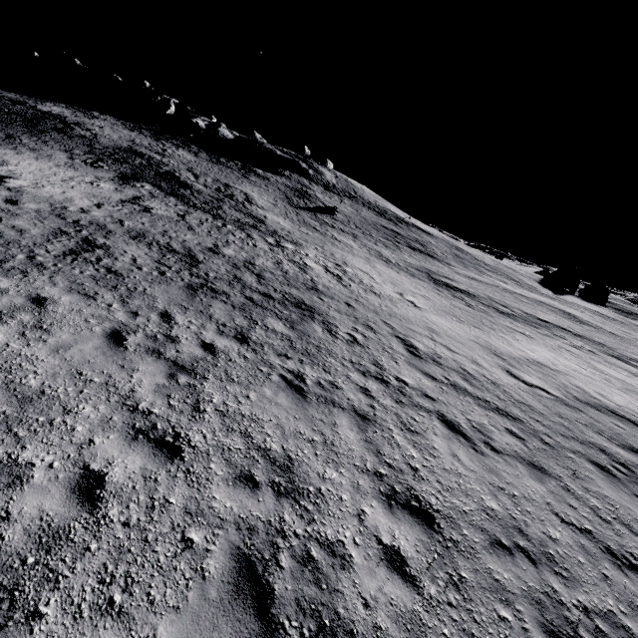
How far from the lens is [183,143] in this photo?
48.6 m

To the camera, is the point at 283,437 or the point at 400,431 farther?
the point at 400,431

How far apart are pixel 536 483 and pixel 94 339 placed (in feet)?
32.5

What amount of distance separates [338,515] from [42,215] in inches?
645

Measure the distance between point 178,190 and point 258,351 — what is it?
24347 mm

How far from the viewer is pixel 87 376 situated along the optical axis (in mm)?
5746

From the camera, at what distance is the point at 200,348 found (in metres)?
7.73

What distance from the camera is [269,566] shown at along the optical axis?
3791 millimetres

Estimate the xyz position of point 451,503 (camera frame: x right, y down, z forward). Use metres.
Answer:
(2.29, 3.20, 5.52)

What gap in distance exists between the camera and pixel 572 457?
8.23m

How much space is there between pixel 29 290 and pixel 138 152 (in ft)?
109

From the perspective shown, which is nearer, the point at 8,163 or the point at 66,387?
the point at 66,387

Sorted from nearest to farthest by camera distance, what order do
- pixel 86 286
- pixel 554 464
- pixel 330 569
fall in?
1. pixel 330 569
2. pixel 554 464
3. pixel 86 286

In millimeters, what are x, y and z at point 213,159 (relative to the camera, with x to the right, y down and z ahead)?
(-15227, -23166, 46188)

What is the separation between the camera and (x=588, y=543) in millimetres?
5633

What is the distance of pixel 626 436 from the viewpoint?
34.4 feet

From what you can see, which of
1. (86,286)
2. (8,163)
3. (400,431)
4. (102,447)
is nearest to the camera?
(102,447)

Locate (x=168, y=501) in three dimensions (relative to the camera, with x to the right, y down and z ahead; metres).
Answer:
(-1.94, 2.37, 4.13)

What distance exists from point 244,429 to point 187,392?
140cm

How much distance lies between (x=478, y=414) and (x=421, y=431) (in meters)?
2.64

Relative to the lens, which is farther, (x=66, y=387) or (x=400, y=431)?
(x=400, y=431)

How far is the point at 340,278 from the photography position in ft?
62.3

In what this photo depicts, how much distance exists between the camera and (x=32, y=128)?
1117 inches
